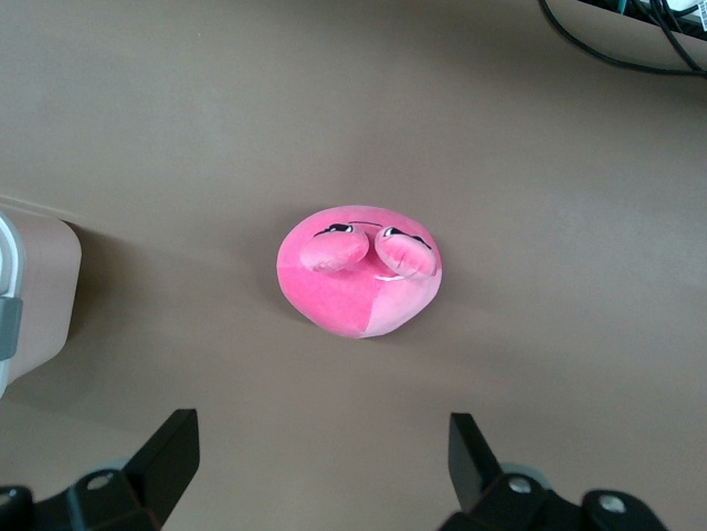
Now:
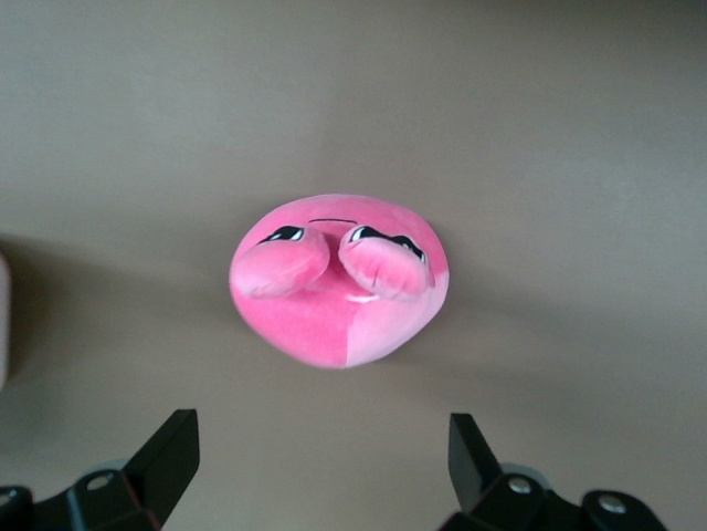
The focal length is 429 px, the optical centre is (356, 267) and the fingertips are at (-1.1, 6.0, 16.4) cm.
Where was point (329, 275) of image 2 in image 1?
[365, 260]
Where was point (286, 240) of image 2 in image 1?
[343, 231]
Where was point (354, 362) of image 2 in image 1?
[371, 329]
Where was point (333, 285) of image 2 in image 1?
[366, 268]
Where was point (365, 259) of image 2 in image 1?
[395, 248]
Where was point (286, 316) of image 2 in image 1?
[327, 290]
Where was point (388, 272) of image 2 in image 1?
[410, 257]
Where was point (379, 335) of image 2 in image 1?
[393, 308]
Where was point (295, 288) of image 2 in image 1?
[344, 265]
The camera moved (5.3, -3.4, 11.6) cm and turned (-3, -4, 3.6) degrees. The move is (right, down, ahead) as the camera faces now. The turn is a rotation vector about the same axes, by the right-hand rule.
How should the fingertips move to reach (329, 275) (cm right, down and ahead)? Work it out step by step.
Match in image 1: (365, 260)
Lens distortion: small
Without the rotation = (365, 260) rotated by (3, 4, -3.6) degrees = (394, 236)
Disparity in x = 394 − 329 = 65 px
Pixels from centre = 394 − 356 = 38 px
Depth = (focal length × move right − pixels from centre × move ahead) / disparity = (429 × 5.3 − 38 × 11.6) / 65 = (2273.7 − 440.8) / 65 = 1832.9 / 65 = 28.2 cm
Right of the camera = (x − centre x) × depth / focal length = (329 − 356) × 28.2 / 429 = -1.8 cm
Down from the camera = (y − centre y) × depth / focal length = (275 − 267) × 28.2 / 429 = 0.5 cm
Offset = (right, down, depth) − fingertips = (-1.8, 0.5, 28.2) − (-1.1, 6.0, 16.4) = (-0.7, -5.5, 11.8) cm
Between the fingers? no
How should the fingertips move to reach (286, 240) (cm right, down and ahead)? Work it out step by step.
Match in image 1: (343, 231)
Lens distortion: small
Without the rotation = (343, 231) rotated by (3, 4, -3.6) degrees = (370, 208)
Disparity in x = 370 − 286 = 84 px
Pixels from centre = 370 − 356 = 14 px
Depth = (focal length × move right − pixels from centre × move ahead) / disparity = (429 × 5.3 − 14 × 11.6) / 84 = (2273.7 − 162.4) / 84 = 2111.3 / 84 = 25.1 cm
Right of the camera = (x − centre x) × depth / focal length = (286 − 356) × 25.1 / 429 = -4.1 cm
Down from the camera = (y − centre y) × depth / focal length = (240 − 267) × 25.1 / 429 = -1.6 cm
Offset = (right, down, depth) − fingertips = (-4.1, -1.6, 25.1) − (-1.1, 6.0, 16.4) = (-3.0, -7.6, 8.7) cm
Between the fingers? no
